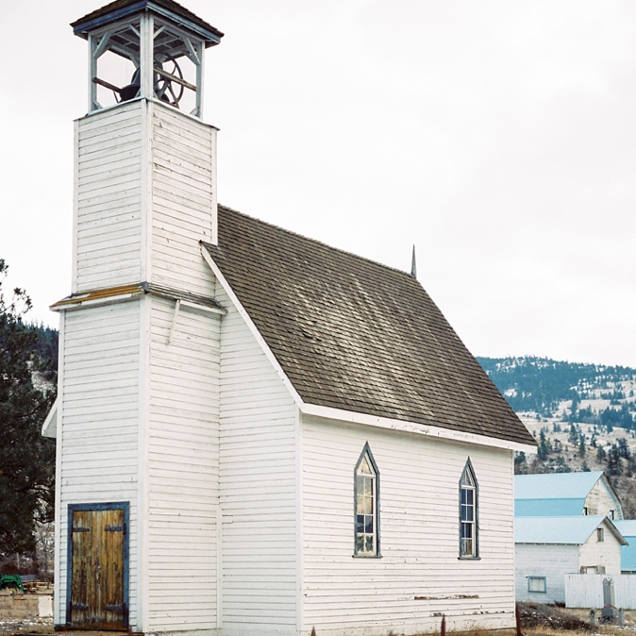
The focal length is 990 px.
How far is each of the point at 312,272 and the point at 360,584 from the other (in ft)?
25.7

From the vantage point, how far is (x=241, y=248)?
21.8m

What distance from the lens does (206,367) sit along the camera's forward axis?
1969 cm

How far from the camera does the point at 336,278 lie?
82.3ft

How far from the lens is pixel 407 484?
72.2 feet

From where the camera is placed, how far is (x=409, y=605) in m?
21.4

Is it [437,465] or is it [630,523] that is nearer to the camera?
[437,465]

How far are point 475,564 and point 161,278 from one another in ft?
36.5

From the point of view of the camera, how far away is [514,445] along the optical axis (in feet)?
85.9

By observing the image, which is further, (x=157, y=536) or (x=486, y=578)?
(x=486, y=578)

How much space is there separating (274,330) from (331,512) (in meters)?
3.76

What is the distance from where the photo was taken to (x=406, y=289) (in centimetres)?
2903

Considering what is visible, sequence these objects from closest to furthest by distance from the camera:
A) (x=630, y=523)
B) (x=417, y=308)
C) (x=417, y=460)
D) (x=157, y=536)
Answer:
(x=157, y=536)
(x=417, y=460)
(x=417, y=308)
(x=630, y=523)

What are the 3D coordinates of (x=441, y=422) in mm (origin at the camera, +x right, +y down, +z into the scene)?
(2872, 2434, 23112)

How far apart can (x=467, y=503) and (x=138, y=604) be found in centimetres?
998

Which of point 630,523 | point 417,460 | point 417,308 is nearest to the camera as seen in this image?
point 417,460

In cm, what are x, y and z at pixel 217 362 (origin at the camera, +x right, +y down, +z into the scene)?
(-204, 91, 1998)

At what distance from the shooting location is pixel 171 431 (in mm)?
18616

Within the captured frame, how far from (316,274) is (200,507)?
24.3ft

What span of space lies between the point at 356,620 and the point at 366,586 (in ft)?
2.64

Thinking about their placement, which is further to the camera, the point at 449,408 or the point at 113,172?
the point at 449,408

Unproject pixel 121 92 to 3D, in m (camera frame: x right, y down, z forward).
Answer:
(-4.14, -4.73, 20.79)

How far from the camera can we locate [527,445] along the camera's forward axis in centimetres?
2667
